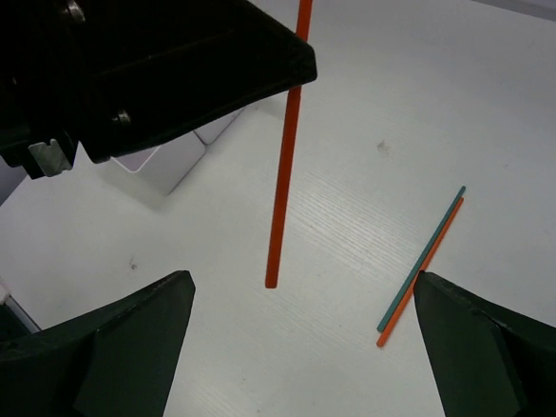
Input: How far left/right must the TCP travel to sit in line with the white container seen at (162,166) in inches?
Output: 7.1 to the left
Input: how far left-right is the orange stick seen at (385,335) relative to the hand
Measure in inches.
Output: 3.4 to the right
Input: Report the depth value at the orange stick seen at (385,335). Measure in inches.
Output: 15.1
Input: How far must the end effector move forward until its tips are level with the white container seen at (162,166) in inches?
Output: 11.3
